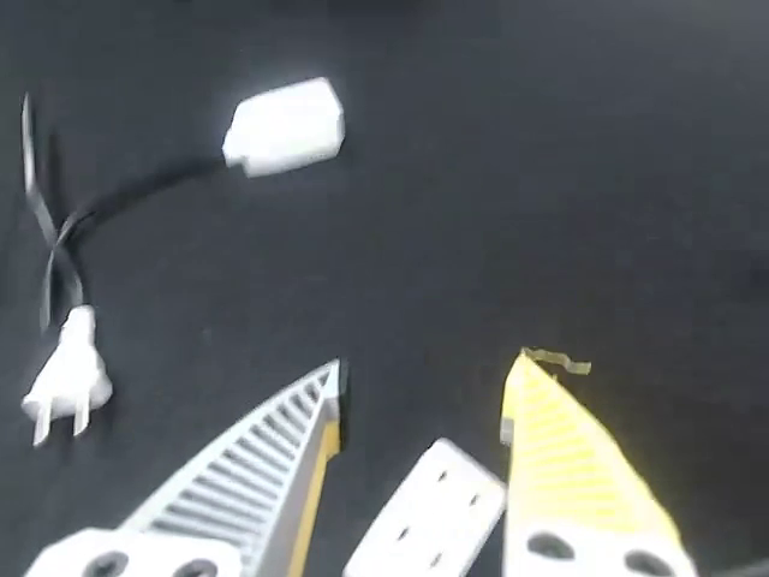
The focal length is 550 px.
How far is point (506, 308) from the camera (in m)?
0.244
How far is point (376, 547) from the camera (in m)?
0.176
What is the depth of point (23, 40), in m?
0.326
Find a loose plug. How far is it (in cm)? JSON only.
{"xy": [66, 385], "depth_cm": 19.6}
